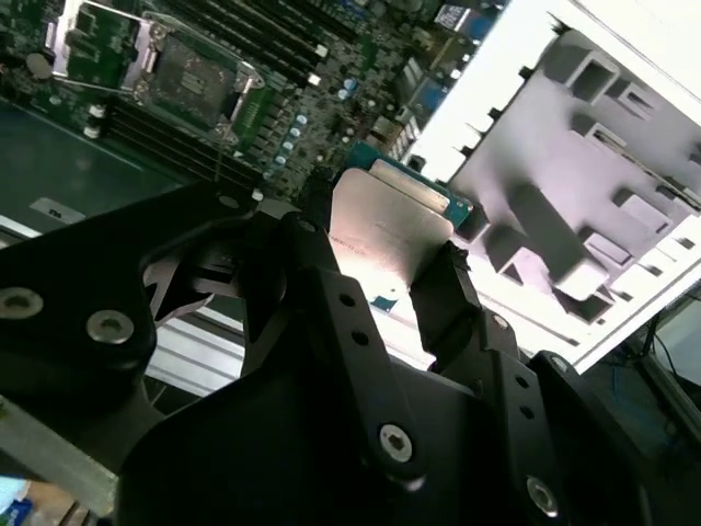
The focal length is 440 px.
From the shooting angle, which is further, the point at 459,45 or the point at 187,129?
the point at 187,129

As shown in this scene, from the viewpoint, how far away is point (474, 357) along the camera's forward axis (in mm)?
105

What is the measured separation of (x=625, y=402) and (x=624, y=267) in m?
1.628

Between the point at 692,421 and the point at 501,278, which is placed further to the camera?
the point at 692,421

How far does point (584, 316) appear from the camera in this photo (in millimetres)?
451

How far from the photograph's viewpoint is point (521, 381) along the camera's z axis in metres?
0.094

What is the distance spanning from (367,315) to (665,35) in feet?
1.328

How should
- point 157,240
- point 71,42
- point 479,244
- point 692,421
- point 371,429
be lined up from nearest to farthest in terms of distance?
point 371,429 → point 157,240 → point 71,42 → point 479,244 → point 692,421

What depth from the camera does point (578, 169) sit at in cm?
40.0

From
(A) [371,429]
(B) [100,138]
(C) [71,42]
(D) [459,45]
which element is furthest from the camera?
(B) [100,138]

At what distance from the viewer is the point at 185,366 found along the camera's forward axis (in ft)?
1.845

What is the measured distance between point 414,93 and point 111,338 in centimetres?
23.5

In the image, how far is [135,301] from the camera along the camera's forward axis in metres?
0.069

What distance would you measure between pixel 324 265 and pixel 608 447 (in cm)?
7.0

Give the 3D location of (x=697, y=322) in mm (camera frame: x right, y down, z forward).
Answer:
(1100, 195, 1355)

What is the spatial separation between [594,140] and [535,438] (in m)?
0.360

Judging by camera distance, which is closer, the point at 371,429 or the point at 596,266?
the point at 371,429

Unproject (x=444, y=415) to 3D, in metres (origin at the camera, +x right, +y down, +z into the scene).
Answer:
(0.018, 0.029, 0.080)

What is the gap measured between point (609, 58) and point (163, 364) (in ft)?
1.901

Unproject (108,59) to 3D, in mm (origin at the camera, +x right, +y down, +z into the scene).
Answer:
(-195, -164, 350)

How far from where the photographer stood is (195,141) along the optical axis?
382mm

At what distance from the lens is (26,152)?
1.078 feet

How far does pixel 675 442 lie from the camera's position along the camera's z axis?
1854mm
